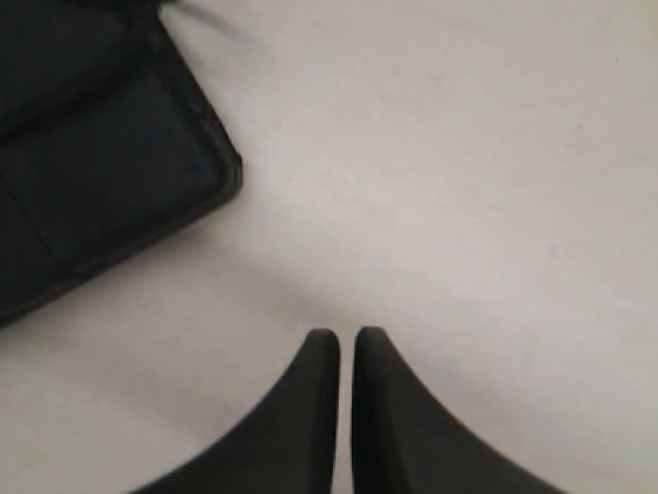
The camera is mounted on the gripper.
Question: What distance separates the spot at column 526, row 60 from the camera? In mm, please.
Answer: ~276 mm.

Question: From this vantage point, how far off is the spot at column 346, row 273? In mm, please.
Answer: ~274 mm.

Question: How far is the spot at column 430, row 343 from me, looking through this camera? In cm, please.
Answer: ~27.8 cm.

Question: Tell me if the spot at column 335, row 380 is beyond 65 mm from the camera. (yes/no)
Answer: Yes.

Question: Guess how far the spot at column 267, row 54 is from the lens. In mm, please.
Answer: ~267 mm.

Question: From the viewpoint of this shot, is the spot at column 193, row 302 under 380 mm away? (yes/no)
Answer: Yes.

